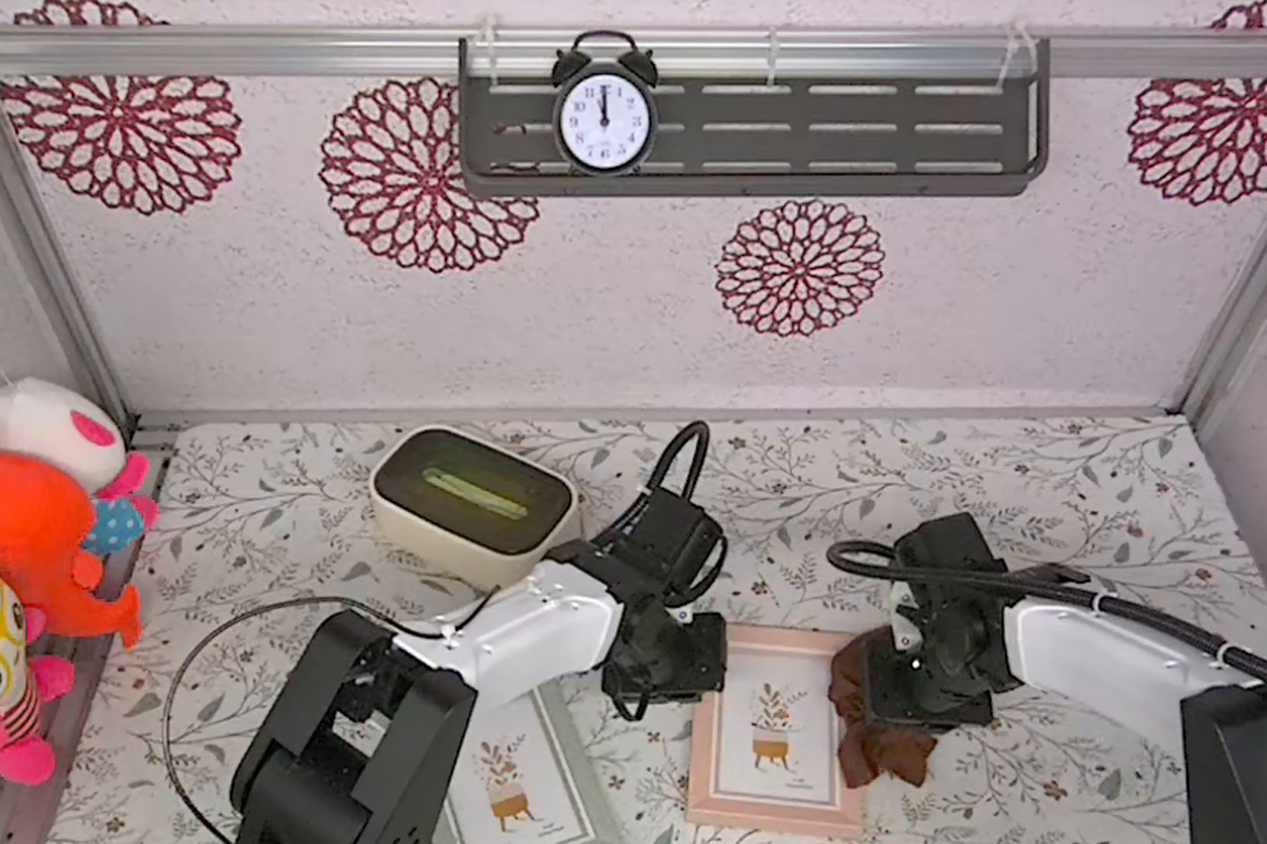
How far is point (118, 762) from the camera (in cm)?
97.8
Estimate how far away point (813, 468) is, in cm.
120.6
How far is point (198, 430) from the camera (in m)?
1.24
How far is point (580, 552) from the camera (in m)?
0.78
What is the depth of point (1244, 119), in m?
1.02
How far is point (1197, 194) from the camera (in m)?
1.08
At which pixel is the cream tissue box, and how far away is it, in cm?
(446, 506), 107.9 cm
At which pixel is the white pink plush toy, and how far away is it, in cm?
(51, 422), 95.8 cm
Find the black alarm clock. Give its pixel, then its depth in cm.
(605, 84), 90.7 cm
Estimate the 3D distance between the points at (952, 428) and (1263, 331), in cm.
31.8
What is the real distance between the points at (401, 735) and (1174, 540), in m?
0.89
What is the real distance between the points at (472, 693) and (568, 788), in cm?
39.9
